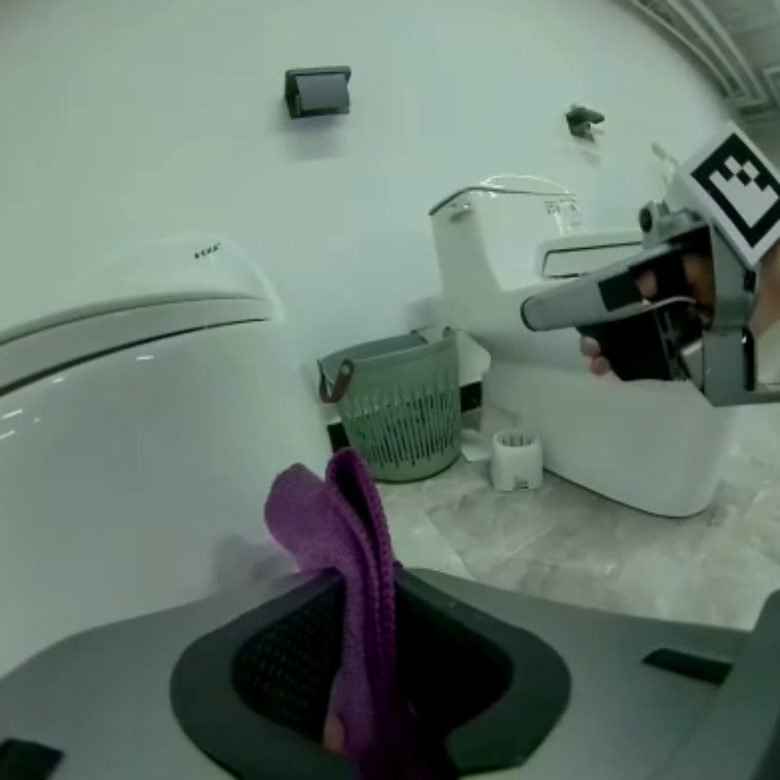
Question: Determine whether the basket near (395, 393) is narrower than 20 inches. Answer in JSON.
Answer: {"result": true}

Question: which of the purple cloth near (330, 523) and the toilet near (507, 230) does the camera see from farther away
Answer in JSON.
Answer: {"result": "toilet"}

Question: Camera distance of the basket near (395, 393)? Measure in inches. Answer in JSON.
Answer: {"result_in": 24}

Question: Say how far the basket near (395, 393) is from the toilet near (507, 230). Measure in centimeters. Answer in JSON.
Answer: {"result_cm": 44}

